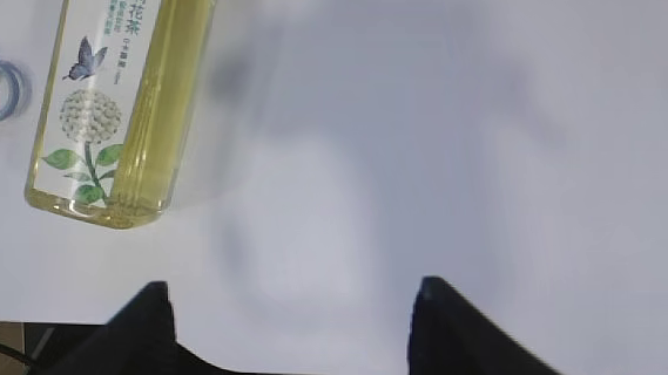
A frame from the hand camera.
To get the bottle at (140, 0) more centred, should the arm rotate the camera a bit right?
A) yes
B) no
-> B) no
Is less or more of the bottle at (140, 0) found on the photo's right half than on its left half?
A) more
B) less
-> B) less
